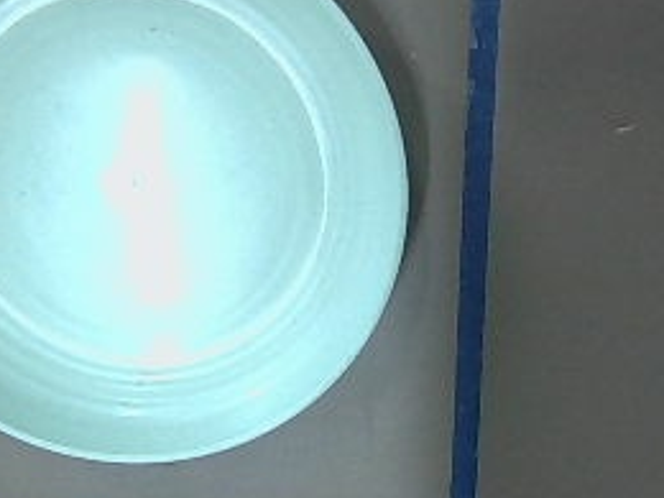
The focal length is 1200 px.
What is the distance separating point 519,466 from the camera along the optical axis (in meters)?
0.457

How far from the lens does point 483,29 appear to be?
413mm

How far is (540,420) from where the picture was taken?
452 millimetres

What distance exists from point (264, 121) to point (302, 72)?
23 mm

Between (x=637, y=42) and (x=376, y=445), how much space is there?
0.178 meters

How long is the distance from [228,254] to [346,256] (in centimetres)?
4.3

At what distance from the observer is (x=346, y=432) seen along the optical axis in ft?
1.501

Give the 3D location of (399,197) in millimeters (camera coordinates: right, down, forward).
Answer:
(23, -18, 412)

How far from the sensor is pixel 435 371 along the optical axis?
1.472ft

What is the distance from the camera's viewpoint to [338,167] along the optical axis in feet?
1.377

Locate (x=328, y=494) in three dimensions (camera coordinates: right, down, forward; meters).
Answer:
(-0.001, 0.096, 0.465)

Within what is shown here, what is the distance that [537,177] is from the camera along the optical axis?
1.397 ft

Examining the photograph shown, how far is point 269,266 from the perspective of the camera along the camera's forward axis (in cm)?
43.4

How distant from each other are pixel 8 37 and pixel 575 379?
0.238 m

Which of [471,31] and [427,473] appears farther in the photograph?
[427,473]

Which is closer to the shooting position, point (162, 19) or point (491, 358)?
point (162, 19)

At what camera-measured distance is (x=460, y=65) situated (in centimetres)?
41.7

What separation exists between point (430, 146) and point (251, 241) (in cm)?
7.3

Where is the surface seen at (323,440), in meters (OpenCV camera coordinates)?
(-0.003, 0.074, 0.459)

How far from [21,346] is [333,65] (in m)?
0.156

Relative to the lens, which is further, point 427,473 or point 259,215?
point 427,473
